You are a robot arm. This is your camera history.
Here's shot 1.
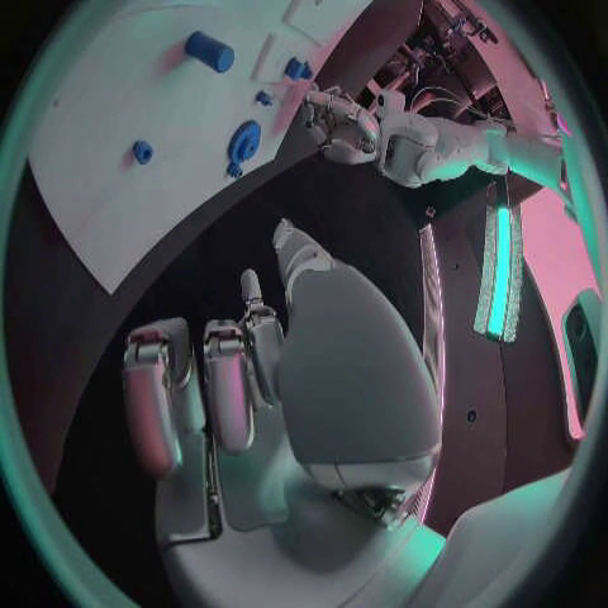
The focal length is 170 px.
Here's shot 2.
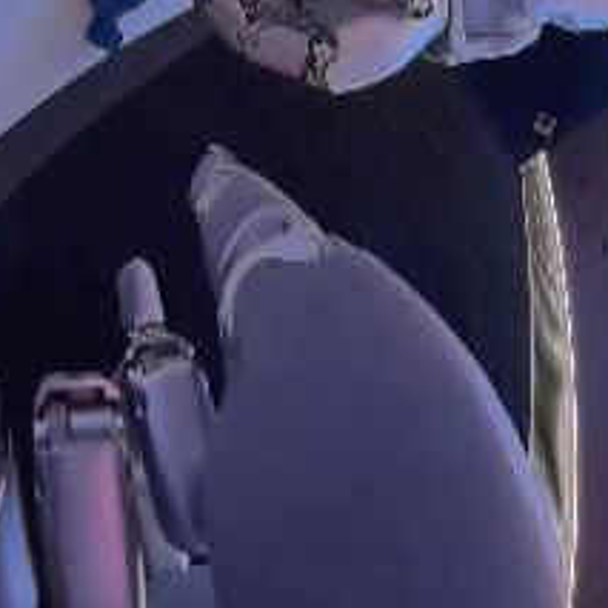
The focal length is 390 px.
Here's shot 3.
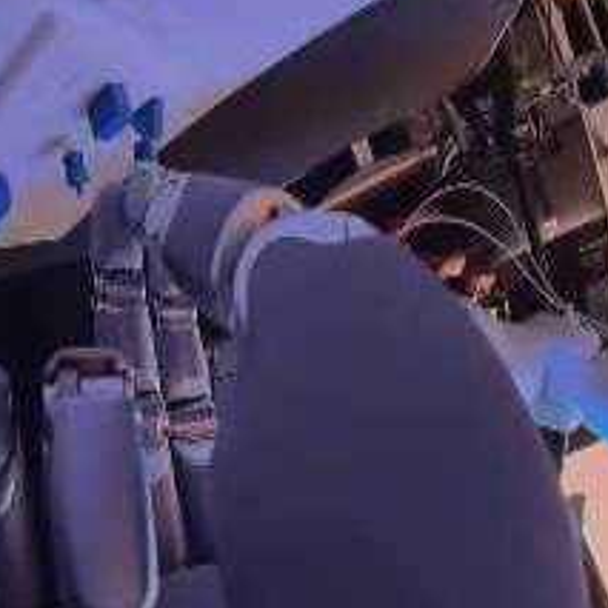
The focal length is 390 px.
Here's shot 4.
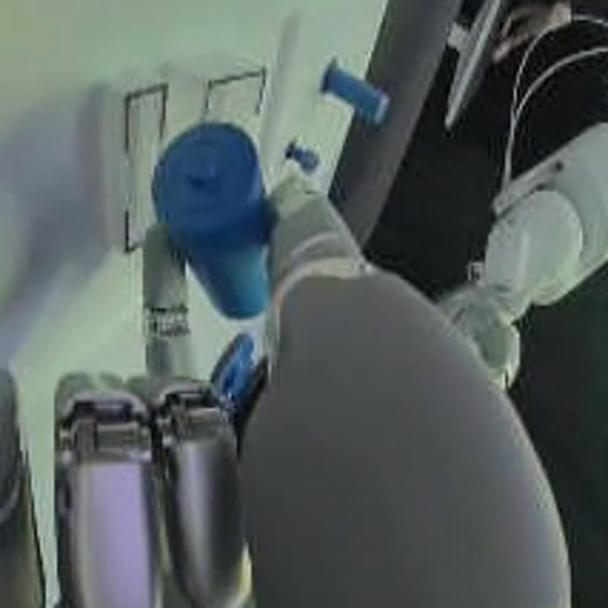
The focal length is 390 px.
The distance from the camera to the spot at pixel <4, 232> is 9.8cm.
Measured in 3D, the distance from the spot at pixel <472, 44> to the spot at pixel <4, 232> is 179.5cm.
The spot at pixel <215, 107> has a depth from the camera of 14.1cm.
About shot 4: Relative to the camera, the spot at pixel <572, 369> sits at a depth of 161.1cm.
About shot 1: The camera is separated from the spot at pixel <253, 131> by 20.0cm.
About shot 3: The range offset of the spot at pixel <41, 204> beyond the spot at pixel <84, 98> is 8.3cm.
